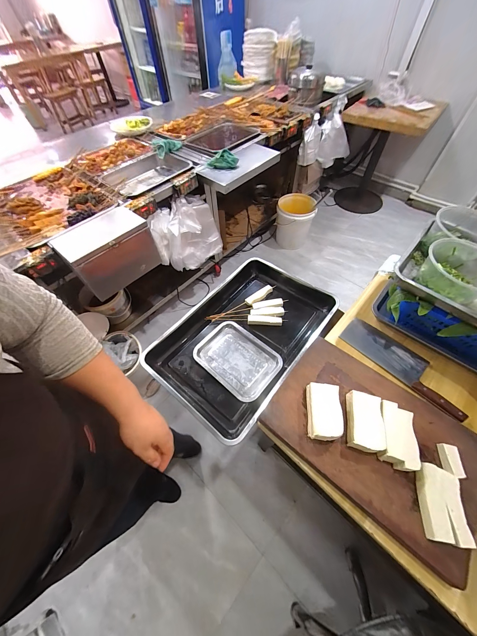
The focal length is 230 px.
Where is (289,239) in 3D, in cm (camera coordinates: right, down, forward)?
(45.7, -70.4, 206.5)

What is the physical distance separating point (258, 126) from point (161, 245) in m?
0.995

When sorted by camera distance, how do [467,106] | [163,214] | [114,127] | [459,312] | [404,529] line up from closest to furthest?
1. [404,529]
2. [459,312]
3. [163,214]
4. [114,127]
5. [467,106]

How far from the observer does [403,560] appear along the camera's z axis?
1.493ft

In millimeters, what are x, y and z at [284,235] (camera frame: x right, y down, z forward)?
(407, -736, 2056)

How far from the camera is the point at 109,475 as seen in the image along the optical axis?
0.450 meters

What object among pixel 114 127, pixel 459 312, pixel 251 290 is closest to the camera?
pixel 459 312

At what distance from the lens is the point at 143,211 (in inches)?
40.29

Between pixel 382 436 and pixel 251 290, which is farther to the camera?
pixel 251 290

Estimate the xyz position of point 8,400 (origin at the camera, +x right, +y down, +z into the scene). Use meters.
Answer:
(-0.189, 0.068, 0.189)

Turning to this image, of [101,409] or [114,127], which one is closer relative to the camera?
[101,409]

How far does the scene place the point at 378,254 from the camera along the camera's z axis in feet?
6.443

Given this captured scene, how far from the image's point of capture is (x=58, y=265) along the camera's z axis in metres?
0.873

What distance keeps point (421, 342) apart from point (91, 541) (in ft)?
3.301

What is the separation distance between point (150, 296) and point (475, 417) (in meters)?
1.595

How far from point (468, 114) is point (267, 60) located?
1.599m

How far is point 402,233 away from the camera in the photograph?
2.029 m

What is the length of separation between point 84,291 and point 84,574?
1.265 meters

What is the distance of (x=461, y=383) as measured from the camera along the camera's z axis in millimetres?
639

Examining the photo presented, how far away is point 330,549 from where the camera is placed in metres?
0.989

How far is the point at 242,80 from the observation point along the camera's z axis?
6.280 feet

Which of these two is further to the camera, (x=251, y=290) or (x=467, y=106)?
(x=467, y=106)

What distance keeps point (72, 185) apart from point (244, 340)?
1112 mm
